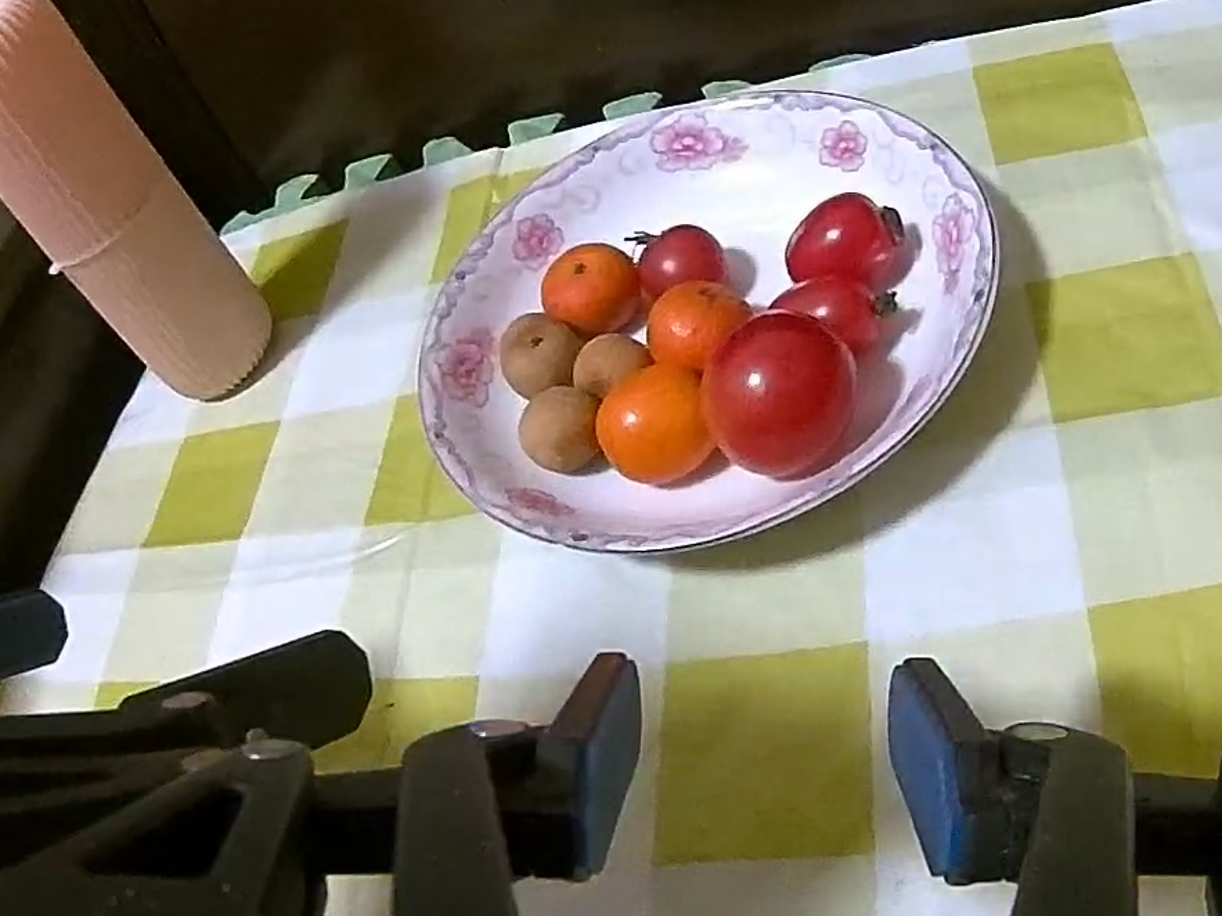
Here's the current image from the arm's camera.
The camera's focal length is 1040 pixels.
> Find the true width of the small red tomato at pixel column 855, row 240. Tell me briefly.
It's about 3.3 cm across.
> Let me check the distance from the small red tomato at pixel column 855, row 240 to the ribbed pink cup at pixel column 25, row 103. Tell me briefly.
Around 28.1 cm.
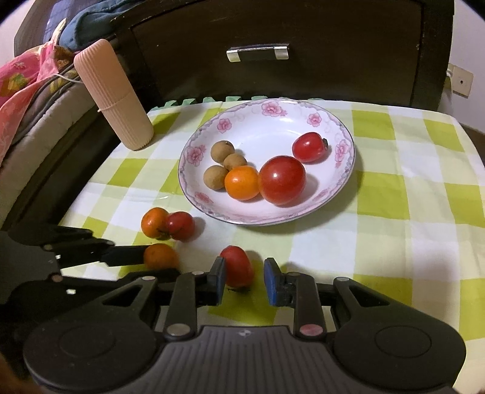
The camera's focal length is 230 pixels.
> Find the true width of the red tomato at pixel column 282, row 179. Tell me briefly.
It's about 4.0 cm across.
> Let me check the distance from the red tomato at pixel column 282, row 179 to the white floral plate at pixel column 261, row 129. Tell me briefly.
Around 12.0 cm.
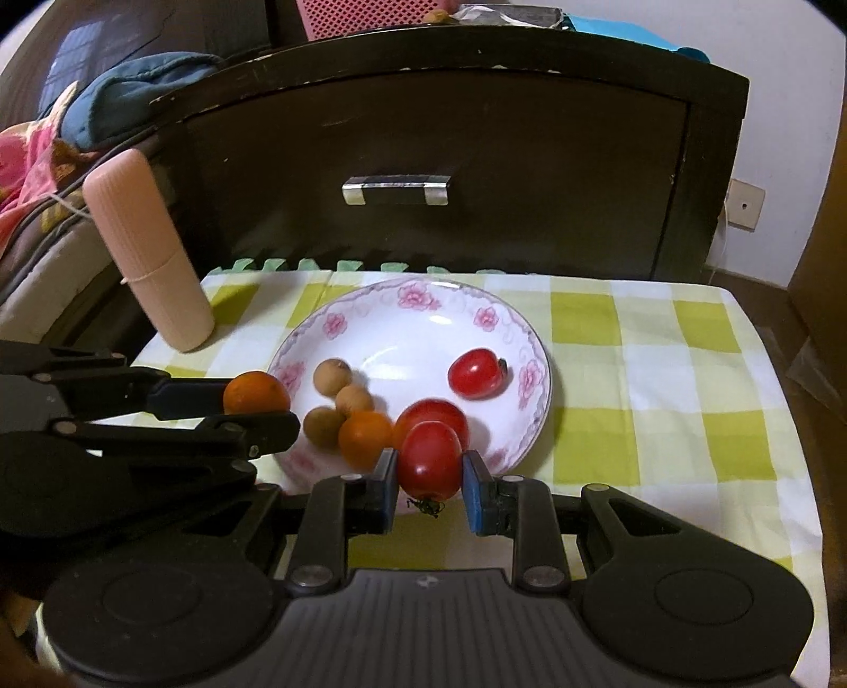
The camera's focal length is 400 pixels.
> Let me check the distance from the plate at pixel column 398, row 333 to the small red tomato at pixel column 477, row 373. Tell me briefly.
Around 8.2 cm.
